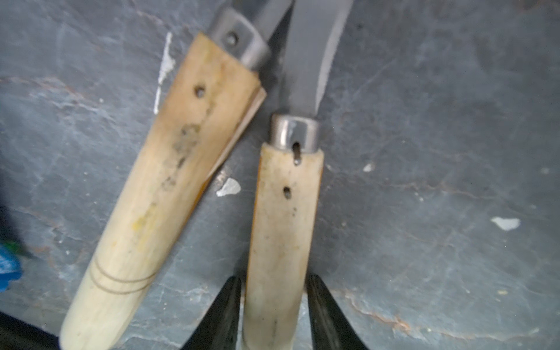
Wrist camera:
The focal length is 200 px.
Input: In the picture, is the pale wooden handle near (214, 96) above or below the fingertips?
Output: above
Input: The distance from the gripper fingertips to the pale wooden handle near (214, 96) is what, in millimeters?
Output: 84
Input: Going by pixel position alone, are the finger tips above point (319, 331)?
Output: yes
